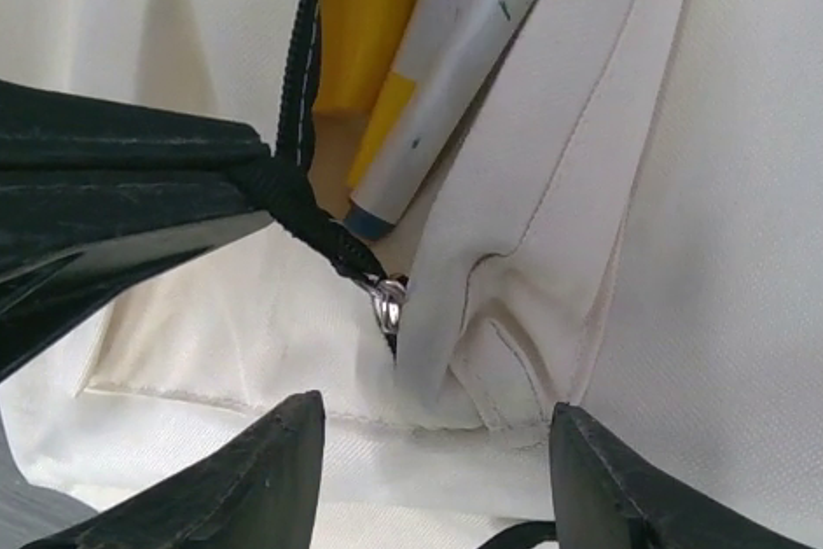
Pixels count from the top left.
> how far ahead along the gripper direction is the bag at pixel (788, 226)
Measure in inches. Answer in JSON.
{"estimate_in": 1.8}
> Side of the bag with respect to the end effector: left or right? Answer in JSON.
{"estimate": "right"}
